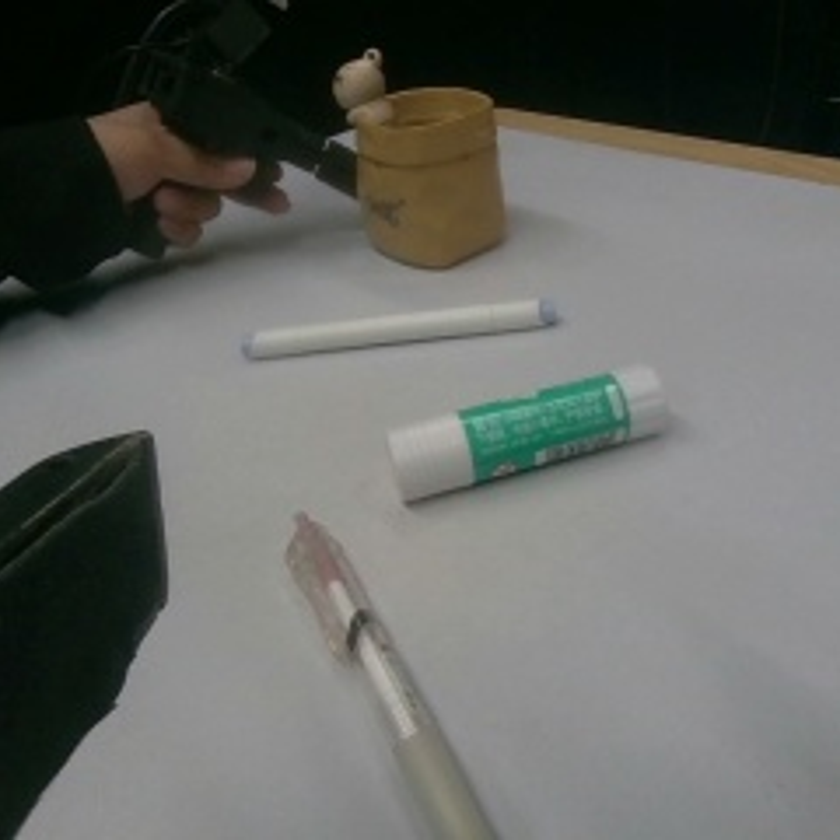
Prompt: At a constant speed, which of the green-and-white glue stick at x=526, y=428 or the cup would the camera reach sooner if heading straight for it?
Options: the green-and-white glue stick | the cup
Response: the green-and-white glue stick

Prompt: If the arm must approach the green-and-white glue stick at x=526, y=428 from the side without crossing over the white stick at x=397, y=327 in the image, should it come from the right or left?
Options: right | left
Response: right

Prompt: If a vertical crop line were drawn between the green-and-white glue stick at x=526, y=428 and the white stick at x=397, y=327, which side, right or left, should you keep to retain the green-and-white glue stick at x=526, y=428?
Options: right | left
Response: right

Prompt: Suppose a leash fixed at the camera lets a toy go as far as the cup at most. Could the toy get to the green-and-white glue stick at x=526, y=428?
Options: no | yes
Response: yes

